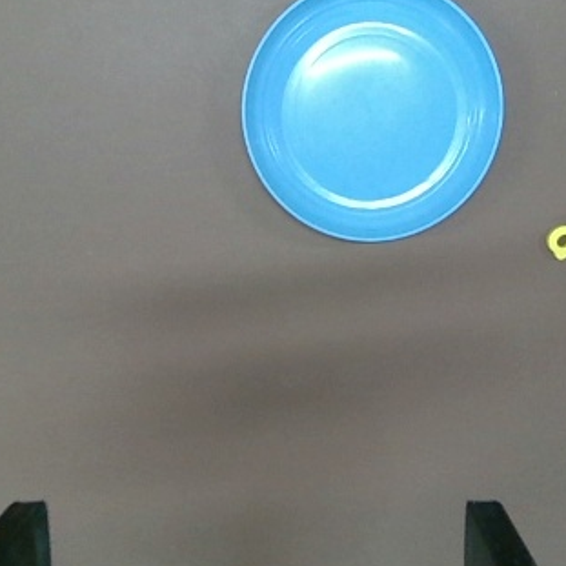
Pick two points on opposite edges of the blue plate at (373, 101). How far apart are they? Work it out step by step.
True span ≈ 19.7 cm
Edges: (242, 109), (503, 109)
Span in pixels = 503 − 242 = 261 px
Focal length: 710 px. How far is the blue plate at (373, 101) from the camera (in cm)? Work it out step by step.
Distance = focal length × true span ÷ span in pixels = 710 × 19.7 ÷ 261 = 53.6 cm
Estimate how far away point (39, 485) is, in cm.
60.6
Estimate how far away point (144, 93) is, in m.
0.547
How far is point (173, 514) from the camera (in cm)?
61.4
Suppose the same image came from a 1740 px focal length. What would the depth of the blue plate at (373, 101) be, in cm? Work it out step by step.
Distance = focal length × true span ÷ span in pixels = 1740 × 19.7 ÷ 261 = 131.3 cm
